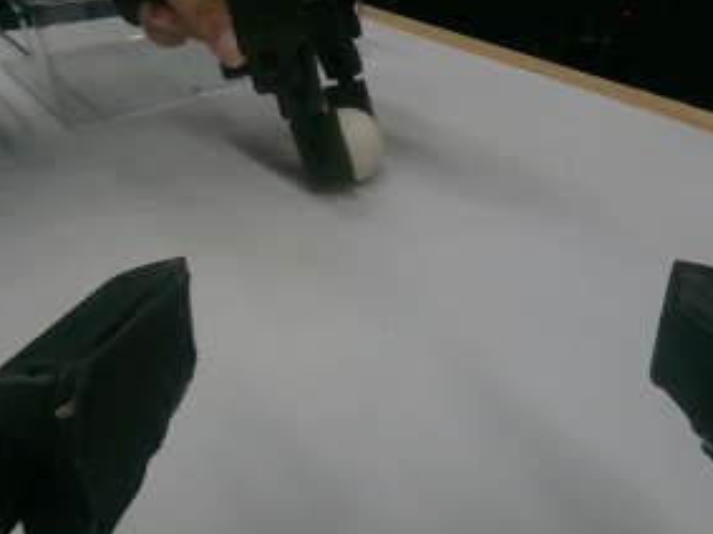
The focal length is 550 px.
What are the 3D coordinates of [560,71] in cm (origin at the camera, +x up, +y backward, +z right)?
(16.0, -44.2, 16.8)

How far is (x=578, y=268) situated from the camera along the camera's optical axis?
25.0 cm

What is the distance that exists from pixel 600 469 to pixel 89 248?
0.229 meters

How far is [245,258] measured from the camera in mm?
251

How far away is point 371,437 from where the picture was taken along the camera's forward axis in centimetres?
17.9

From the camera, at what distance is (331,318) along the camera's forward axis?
0.726 ft

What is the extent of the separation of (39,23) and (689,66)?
1376 mm

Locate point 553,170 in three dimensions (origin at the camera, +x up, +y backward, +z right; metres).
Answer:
(0.058, -0.324, 0.118)

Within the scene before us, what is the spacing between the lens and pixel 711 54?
120.6 cm

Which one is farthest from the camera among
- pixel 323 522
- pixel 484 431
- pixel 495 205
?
pixel 495 205

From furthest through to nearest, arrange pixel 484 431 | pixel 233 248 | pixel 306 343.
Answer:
pixel 233 248
pixel 306 343
pixel 484 431

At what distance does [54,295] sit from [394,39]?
1.315 ft

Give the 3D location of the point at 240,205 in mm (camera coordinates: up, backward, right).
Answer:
(32, -285, -60)

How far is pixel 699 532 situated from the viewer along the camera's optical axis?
0.155 metres

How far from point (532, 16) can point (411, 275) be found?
1.381 m

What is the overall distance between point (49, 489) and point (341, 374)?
0.457ft

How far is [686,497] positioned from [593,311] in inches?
3.22

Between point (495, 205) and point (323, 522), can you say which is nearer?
point (323, 522)

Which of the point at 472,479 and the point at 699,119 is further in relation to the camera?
the point at 699,119

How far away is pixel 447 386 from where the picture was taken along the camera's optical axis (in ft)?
0.639

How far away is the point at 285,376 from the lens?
0.198 meters

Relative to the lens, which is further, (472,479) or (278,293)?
(278,293)

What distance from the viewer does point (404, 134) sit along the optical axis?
0.356 m
